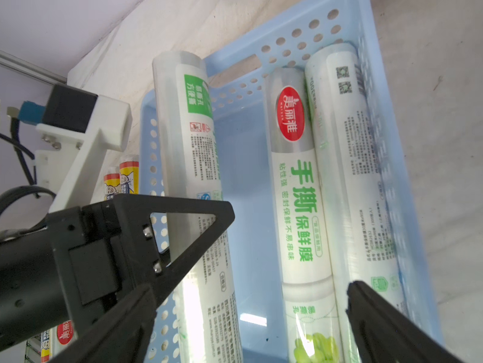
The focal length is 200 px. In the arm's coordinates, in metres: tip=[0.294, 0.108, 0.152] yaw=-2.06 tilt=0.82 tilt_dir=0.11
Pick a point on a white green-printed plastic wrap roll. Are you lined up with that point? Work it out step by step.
White green-printed plastic wrap roll: pixel (362, 245)
Where the gripper would land if lowered vertically: (306, 260)
Error right in the image ≈ 0.043 m
Error up in the image ≈ 0.015 m
Image right, in the arm's axes = (cos(yaw), sin(yaw)) = (cos(-2.06), sin(-2.06)) = (-0.470, -0.883)
Image up, in the arm's axes = (-sin(yaw), cos(yaw)) = (0.883, -0.470)
Move = error right · image right + error up · image up = 0.043 · (-0.470, -0.883) + 0.015 · (0.883, -0.470) = (-0.007, -0.045) m
New position = tip + move = (0.294, 0.108) + (-0.007, -0.045) = (0.287, 0.063) m
Length of the move = √((-0.007)² + (-0.045)²) = 0.046 m
Lined up (within 0.02 m)? 0.046 ≥ 0.02, so no
